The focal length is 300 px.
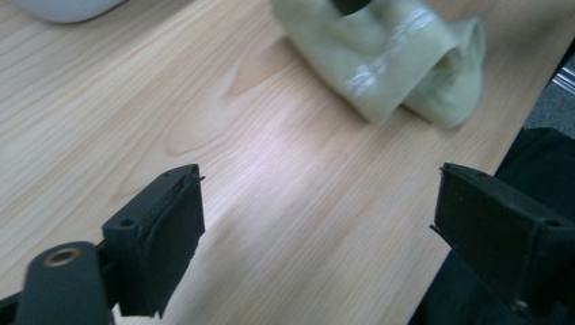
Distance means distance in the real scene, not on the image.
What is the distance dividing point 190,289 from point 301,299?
0.149 ft

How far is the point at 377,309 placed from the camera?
122 millimetres

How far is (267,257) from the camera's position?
12.6cm

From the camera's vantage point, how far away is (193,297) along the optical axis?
0.118m

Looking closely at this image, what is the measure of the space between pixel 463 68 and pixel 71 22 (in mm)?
210

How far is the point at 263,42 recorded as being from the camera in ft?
0.548

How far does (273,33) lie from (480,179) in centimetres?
13.4

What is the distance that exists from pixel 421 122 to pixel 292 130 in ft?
0.228

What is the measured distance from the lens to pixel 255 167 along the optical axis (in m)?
0.140

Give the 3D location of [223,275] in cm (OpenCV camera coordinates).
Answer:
(-2.7, 4.7, 12.2)

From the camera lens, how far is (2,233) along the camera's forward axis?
120mm

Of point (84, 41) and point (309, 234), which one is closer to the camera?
point (309, 234)

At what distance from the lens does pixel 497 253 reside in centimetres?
7.3

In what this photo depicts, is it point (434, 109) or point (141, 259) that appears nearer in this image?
point (141, 259)

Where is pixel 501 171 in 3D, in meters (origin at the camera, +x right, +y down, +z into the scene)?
(0.162, 0.007, 0.222)

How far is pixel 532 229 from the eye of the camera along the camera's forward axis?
64mm

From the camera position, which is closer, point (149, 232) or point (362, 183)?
point (149, 232)
